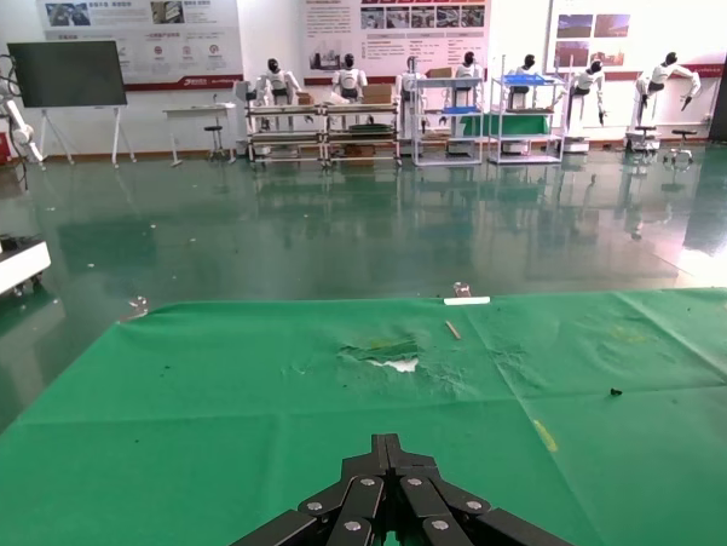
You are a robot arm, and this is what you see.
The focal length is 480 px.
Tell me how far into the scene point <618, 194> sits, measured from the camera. I'd estimate 398 cm.
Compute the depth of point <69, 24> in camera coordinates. Point <69, 24> sits about 505 cm away.
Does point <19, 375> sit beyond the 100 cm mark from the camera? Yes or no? Yes.
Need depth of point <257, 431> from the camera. Roughly 47 cm.
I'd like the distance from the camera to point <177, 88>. Roughly 539 cm.
